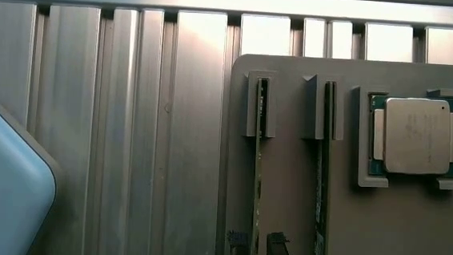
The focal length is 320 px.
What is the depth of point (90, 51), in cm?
19.5
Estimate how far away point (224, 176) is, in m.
0.194
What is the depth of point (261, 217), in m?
0.186
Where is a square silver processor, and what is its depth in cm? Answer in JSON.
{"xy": [416, 139], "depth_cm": 17.7}
